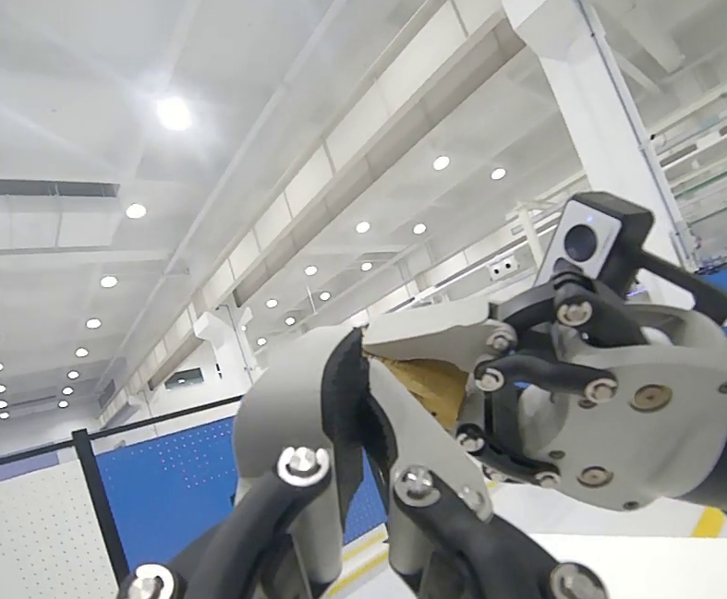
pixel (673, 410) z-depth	15.8 cm
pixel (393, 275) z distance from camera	700.7 cm
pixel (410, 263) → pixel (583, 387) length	688.1 cm
